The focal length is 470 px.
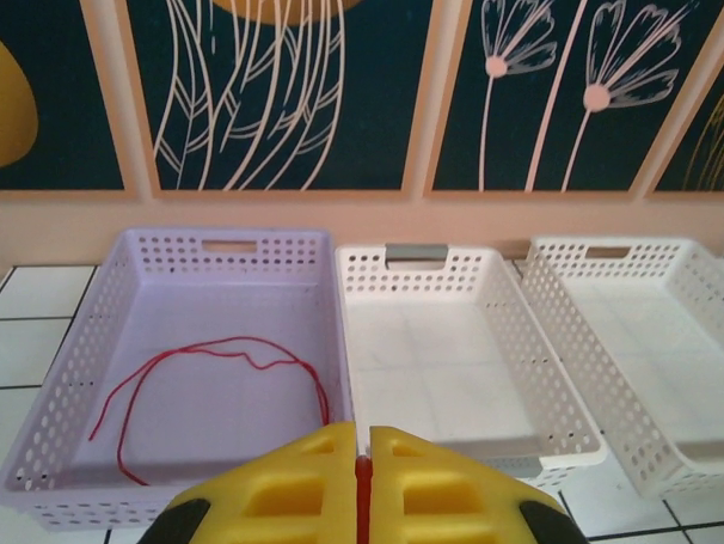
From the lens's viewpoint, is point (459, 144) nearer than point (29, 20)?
No

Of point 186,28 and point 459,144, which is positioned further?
point 459,144

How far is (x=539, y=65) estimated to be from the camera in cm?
56.1

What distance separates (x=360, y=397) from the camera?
1.640ft

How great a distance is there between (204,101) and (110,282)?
22.6 centimetres

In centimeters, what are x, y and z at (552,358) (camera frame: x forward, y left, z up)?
(46.5, -18.7, -8.5)

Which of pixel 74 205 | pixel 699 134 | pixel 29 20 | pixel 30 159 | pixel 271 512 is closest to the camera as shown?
pixel 271 512

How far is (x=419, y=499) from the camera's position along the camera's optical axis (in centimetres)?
7.3

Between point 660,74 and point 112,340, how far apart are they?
0.73 meters

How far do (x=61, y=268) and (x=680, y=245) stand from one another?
853mm

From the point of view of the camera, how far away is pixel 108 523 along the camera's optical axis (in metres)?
0.36

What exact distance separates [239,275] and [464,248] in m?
0.29

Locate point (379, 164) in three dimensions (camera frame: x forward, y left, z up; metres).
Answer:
(0.608, -0.022, 0.137)

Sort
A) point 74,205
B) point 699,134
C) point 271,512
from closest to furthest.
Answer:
1. point 271,512
2. point 74,205
3. point 699,134

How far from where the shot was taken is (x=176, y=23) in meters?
0.47

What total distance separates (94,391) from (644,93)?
0.73 m

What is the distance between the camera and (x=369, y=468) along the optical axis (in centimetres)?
7.5

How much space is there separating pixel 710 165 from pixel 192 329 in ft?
2.50

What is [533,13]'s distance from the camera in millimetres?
523

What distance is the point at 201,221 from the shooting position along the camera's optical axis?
0.61m

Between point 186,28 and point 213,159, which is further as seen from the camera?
point 213,159

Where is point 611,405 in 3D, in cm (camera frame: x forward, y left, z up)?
(48.1, -25.4, -13.6)

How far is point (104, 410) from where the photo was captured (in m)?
0.44
